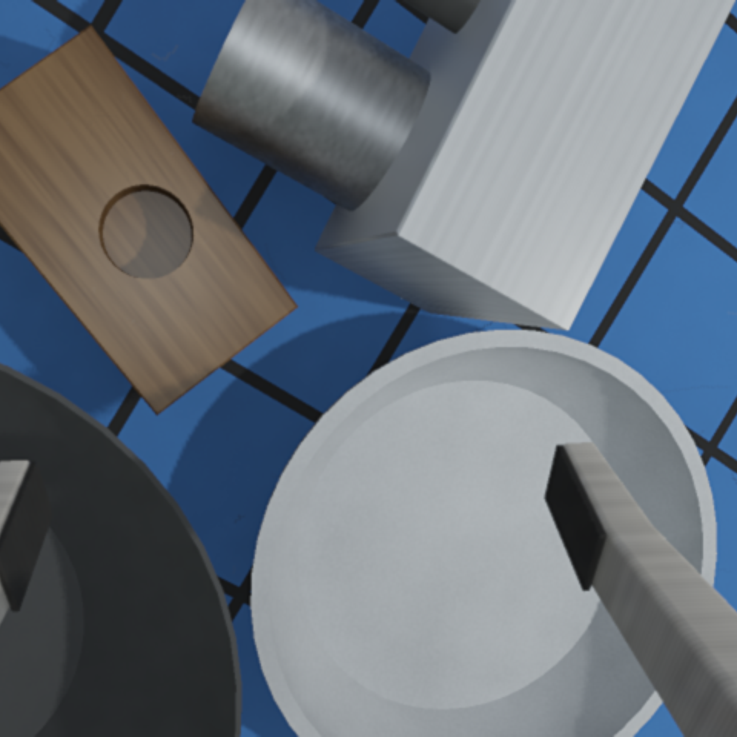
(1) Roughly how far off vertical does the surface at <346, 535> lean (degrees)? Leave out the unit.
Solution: 90
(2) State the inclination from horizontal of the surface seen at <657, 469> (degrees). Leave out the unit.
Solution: 63
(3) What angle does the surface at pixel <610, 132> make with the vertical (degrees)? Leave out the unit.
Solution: 90
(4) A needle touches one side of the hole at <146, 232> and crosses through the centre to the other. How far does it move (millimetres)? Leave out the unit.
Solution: 18
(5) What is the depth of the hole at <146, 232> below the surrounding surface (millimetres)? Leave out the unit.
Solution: 11
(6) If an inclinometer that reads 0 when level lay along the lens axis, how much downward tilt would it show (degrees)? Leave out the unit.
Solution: 73
